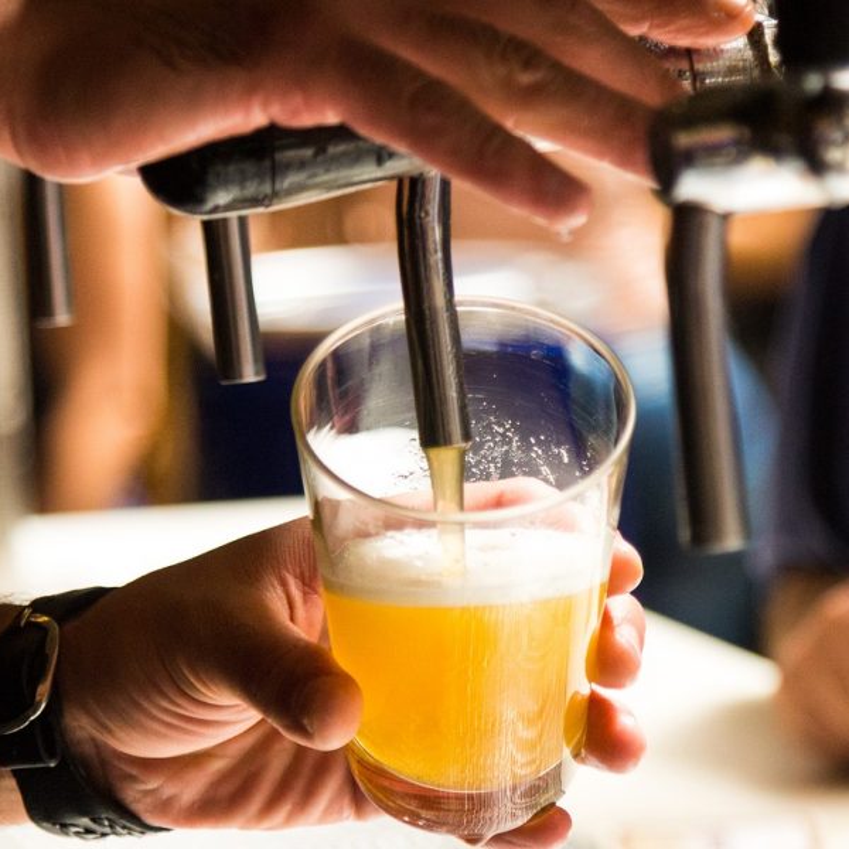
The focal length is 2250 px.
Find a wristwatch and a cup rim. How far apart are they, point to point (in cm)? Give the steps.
Wristwatch: at (41, 726), depth ~ 63.3 cm
Cup rim: at (466, 512), depth ~ 50.0 cm
Gap in the image plane ~ 12.9 cm
Depth gap = 63.3 - 50.0 = 13.3 cm
Distance = sqrt(gap in the image plane**2 + depth gap**2) = sqrt(12.9**2 + 13.3**2) = 18.5 cm
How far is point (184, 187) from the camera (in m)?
0.465
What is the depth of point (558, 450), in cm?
55.5
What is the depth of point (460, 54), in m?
0.437
